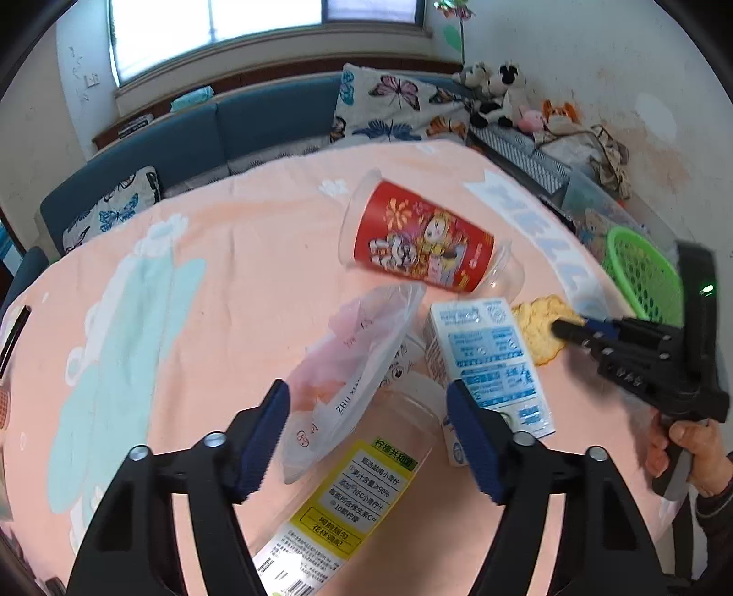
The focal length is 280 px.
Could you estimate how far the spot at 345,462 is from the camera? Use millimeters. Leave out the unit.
120
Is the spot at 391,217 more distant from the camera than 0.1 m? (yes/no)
yes
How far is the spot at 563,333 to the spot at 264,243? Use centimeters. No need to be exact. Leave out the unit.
30
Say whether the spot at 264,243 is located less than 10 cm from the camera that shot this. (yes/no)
no
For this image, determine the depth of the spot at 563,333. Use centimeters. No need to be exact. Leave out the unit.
19
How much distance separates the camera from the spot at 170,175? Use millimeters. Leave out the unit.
840
